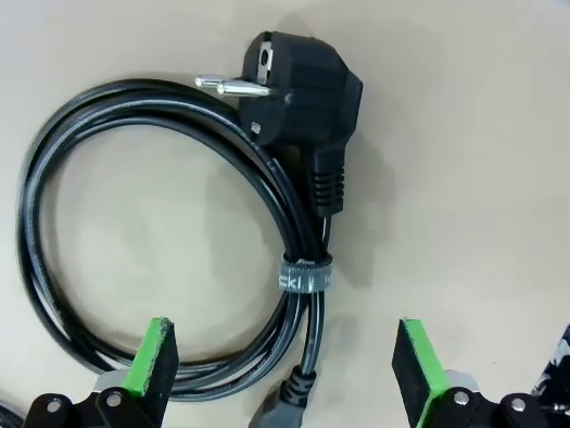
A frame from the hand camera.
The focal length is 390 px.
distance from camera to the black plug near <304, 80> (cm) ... 11.1
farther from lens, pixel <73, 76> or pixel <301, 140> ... pixel <73, 76>
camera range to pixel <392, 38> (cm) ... 13.5
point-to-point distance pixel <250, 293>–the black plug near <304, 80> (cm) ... 9.9
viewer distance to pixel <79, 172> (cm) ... 15.9
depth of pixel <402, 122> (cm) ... 14.4
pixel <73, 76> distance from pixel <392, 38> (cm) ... 13.3
